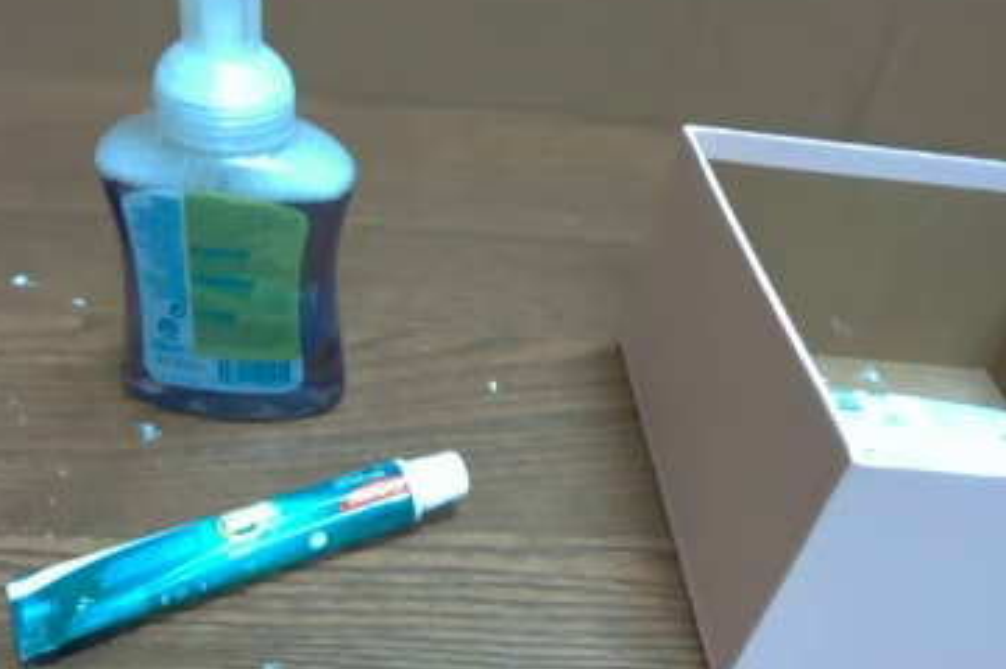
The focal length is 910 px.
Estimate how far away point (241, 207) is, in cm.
28.3
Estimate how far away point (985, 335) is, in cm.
42.1
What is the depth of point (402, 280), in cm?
43.0
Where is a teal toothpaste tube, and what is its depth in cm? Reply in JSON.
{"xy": [154, 575], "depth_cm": 27.0}
